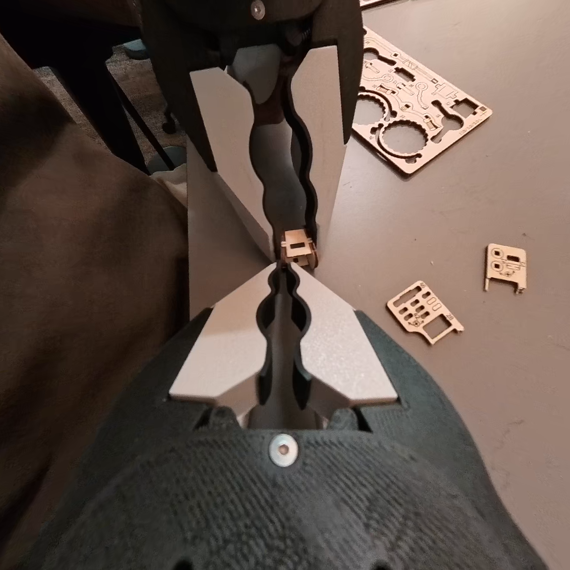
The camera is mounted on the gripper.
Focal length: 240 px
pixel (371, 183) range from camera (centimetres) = 17.8
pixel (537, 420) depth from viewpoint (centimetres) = 12.9
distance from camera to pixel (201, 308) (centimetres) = 16.0
